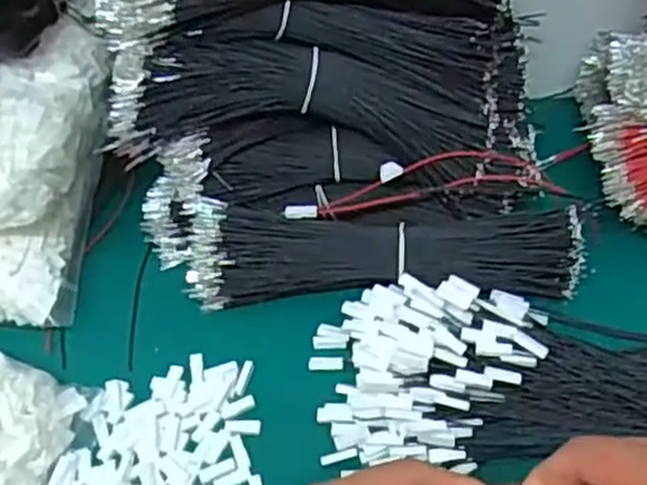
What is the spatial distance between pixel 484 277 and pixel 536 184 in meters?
0.070

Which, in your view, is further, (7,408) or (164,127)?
(164,127)

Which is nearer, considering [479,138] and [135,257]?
[479,138]

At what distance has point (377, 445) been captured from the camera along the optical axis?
412 millimetres

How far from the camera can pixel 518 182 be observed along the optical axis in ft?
1.573

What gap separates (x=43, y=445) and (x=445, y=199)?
0.867 feet

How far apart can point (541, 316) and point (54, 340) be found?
11.64 inches

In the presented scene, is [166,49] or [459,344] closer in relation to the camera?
[459,344]

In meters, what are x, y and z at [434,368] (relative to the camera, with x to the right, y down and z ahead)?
(0.060, 0.068, 0.422)

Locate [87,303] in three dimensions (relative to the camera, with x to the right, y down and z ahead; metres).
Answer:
(-0.152, 0.039, 0.514)

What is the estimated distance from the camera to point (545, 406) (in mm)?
417

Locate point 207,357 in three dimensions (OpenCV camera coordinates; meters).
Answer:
(-0.068, 0.068, 0.468)

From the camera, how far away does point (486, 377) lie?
1.374ft

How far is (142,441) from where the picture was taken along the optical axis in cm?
43.6

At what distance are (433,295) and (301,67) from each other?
0.160 m

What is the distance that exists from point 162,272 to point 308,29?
0.183 m

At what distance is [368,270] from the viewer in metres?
0.467

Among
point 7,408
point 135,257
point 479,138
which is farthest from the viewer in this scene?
point 135,257

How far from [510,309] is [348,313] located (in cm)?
9.4

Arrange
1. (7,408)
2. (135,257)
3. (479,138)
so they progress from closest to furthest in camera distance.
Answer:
(7,408), (479,138), (135,257)

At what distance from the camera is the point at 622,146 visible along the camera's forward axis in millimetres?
466

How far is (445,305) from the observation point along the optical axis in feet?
1.450

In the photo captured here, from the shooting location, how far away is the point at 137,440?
43.6 centimetres
